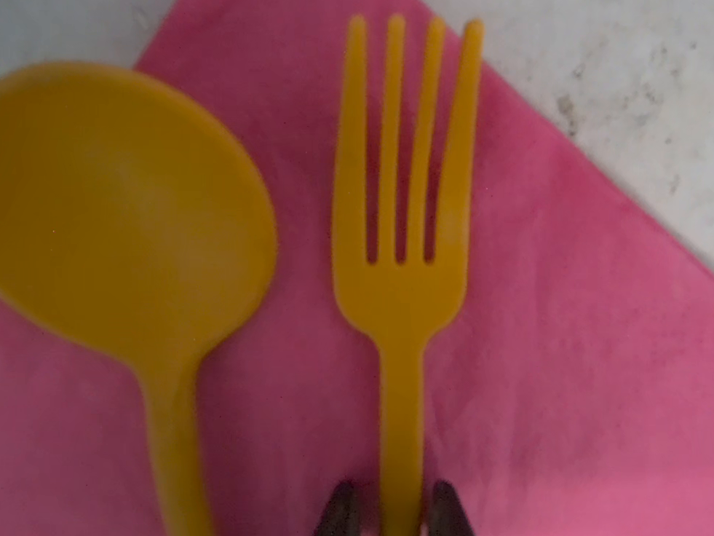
- The orange spoon at <114, 204> would linger in the frame longest under a pan in which direction, left or right?
[a] right
[b] left
- b
- If this photo were rotated 180 degrees, which side of the orange spoon at <114, 204> would the orange fork at <402, 298> be on: left or right?
[a] right
[b] left
- b
- Which way does the pink paper napkin at <659, 408> travel if it's shoved outward, away from the photo's middle, right or left?
[a] left
[b] right
- b
- Hit the pink paper napkin at <659, 408> from its right side, as seen in the image: would it move toward the picture's middle?
[a] no
[b] yes
- b
